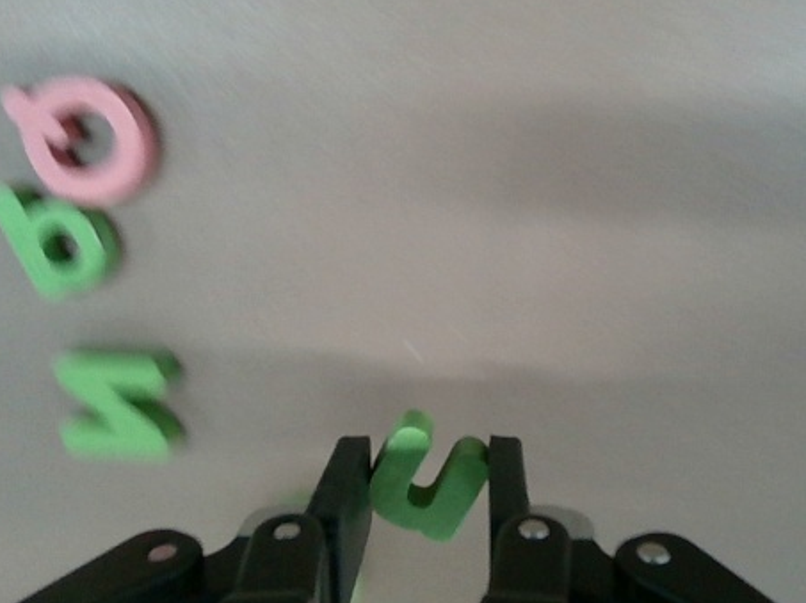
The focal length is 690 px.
To drag the green Z-shaped letter @ column 121, row 386 across to the pink letter @ column 47, row 114, does it go up or down in the image? Return JSON. Answer: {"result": "up"}
The gripper's maximum opening is 0.02 m. Is the pink letter @ column 47, row 114 narrow enough to go between the fingers? Return JSON. Answer: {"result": false}
